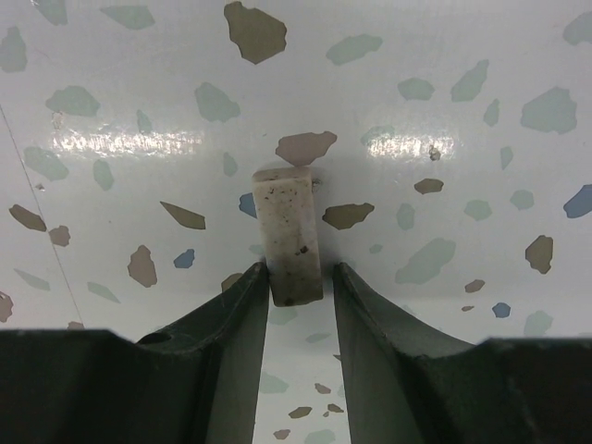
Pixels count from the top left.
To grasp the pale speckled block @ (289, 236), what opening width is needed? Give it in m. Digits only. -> 0.020
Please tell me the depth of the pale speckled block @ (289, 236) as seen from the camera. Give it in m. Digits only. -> 0.130
